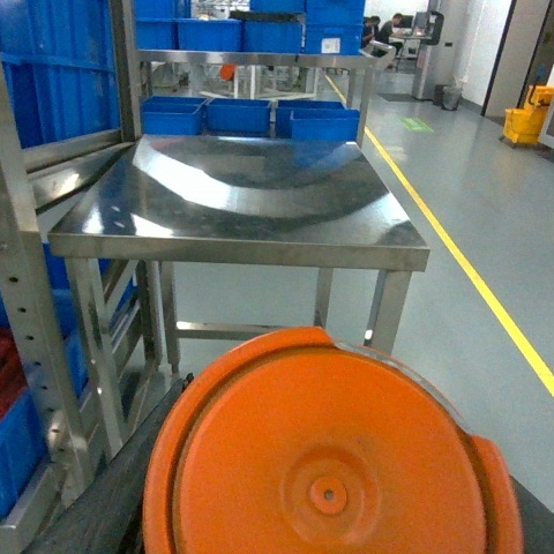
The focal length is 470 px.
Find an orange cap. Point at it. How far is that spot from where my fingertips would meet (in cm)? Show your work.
Where the fingertips would meet: pixel (281, 392), depth: about 10.1 cm
Orange cap: pixel (305, 444), depth: about 6.6 cm
Forward = object depth - fingertip depth = 6.6 - 10.1 = -3.5 cm
Right of the fingertips: about 0.0 cm
Down from the fingertips: about 0.0 cm
Total distance = sqrt(forward^2 + right^2 + down^2) = sqrt((-3.5)^2 + 0.0^2 + 0.0^2) = 3.5 cm
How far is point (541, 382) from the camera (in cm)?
160.2
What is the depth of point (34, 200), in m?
0.625
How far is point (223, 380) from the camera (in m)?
0.069
